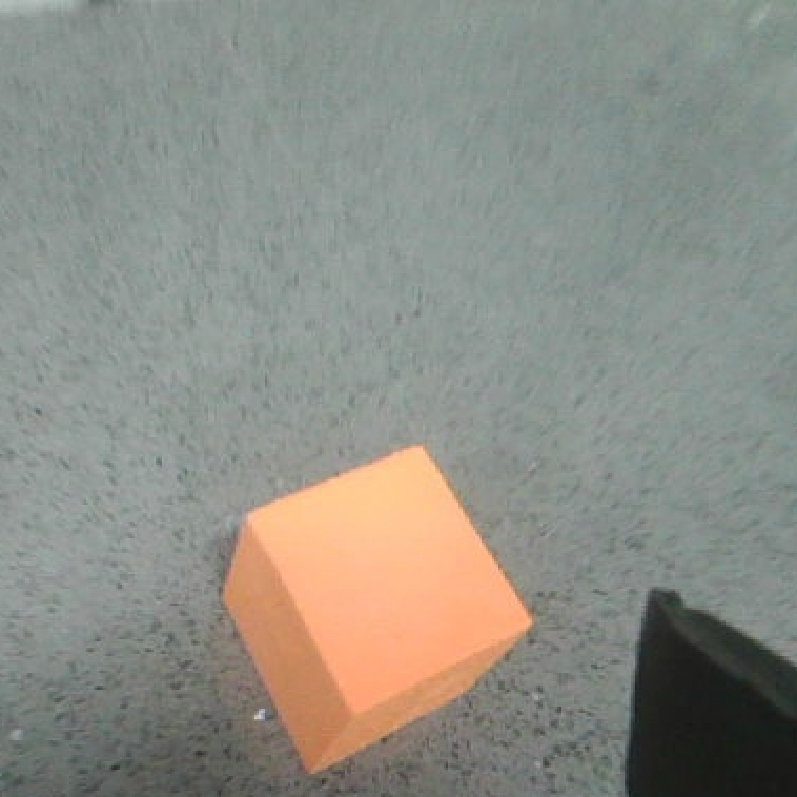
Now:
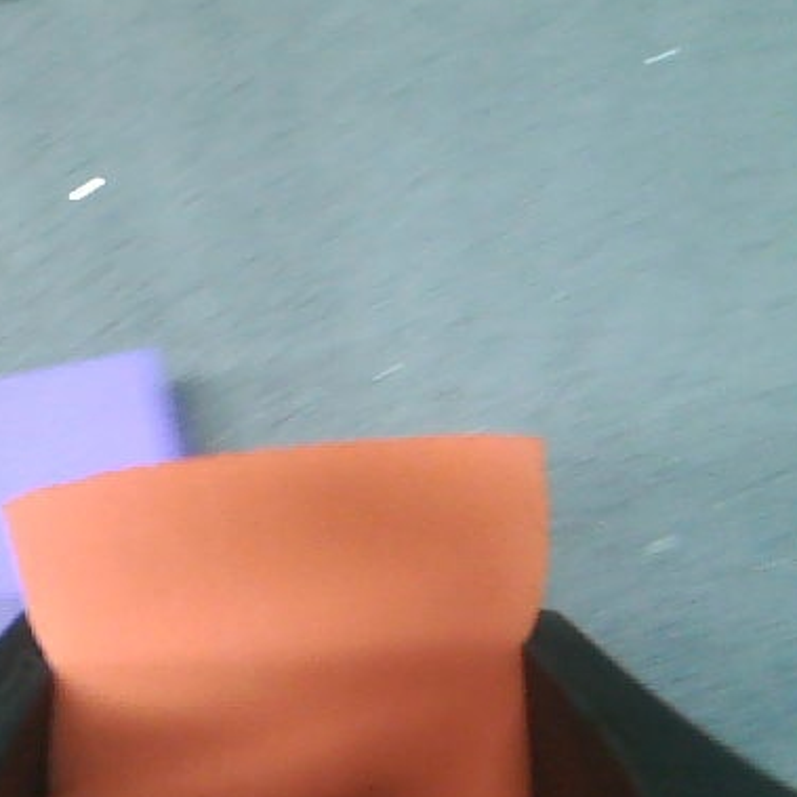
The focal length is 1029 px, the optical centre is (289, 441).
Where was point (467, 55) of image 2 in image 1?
[47, 129]
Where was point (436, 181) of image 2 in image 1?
[21, 232]
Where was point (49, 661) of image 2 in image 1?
out of view
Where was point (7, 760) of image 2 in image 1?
on the gripper
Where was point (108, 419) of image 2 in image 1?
out of view
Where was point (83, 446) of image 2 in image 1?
out of view
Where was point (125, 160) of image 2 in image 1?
out of view
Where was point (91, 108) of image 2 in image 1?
out of view
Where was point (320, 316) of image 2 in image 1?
out of view
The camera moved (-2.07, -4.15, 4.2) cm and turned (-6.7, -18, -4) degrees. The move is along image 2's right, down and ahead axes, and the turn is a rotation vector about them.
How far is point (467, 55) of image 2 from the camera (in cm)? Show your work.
In image 1: (47, 129)
Lens distortion: small
Corrected for the turn = (47, 129) rotated by (6.7, 18, 4) degrees = (399, -6)
Parallax in x = 399 - 467 = -68 px
Pixels from centre = 399 - 289 = 110 px
Depth = (focal length * move right - pixels from centre * move ahead) / parallax = (1029 * (-2.07) - 110 * 4.2) / (-68) = (-2130.03 - 462) / (-68) = -2592.03 / (-68) = 38.1 cm
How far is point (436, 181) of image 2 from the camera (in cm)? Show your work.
In image 1: (21, 232)
Lens distortion: small
Corrected for the turn = (21, 232) rotated by (6.7, 18, 4) degrees = (367, 103)
Parallax in y = 103 - 181 = -78 px
Pixels from centre = 103 - 441 = -338 px
Depth = (focal length * move down - pixels from centre * move ahead) / parallax = (1029 * (-4.15) - (-338) * 4.2) / (-78) = (-4270.35 - (-1419.6)) / (-78) = -2850.75 / (-78) = 36.5 cm
